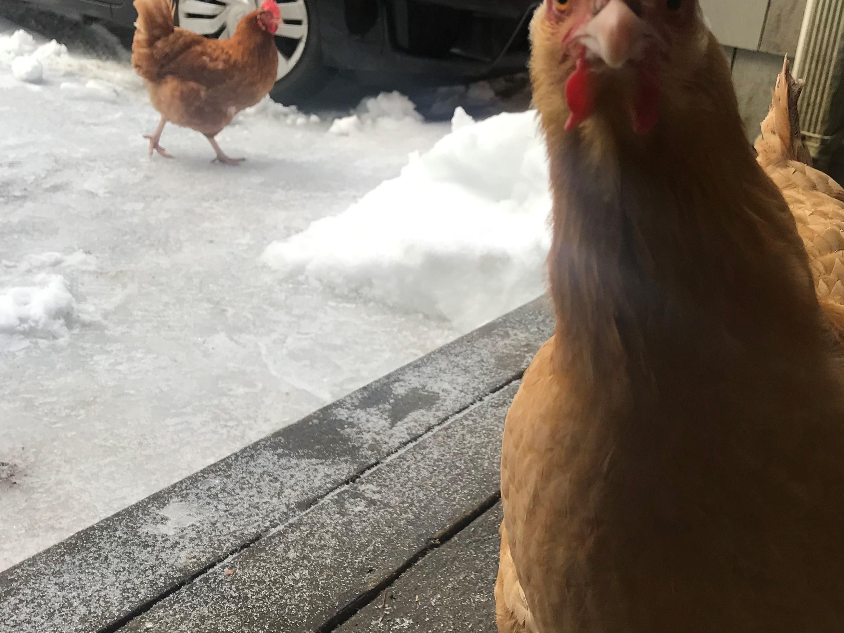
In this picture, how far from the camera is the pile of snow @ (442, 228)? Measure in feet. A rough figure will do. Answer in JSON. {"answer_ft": 10}
